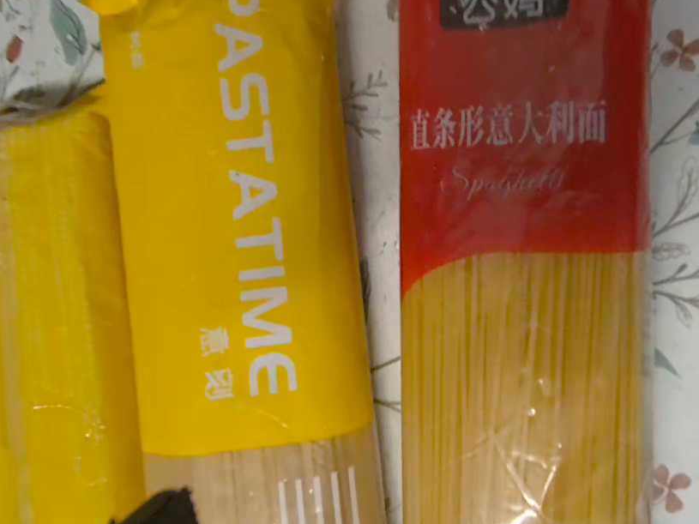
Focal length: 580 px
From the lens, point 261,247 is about 0.200 m away.
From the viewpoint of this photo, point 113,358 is 0.228 m away.
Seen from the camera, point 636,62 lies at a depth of 0.154 m.
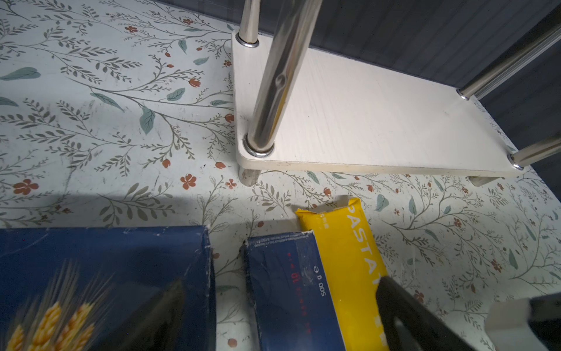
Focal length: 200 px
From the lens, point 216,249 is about 0.195 m away.
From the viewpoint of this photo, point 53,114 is 0.205 m away.
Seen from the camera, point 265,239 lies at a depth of 0.181 m.
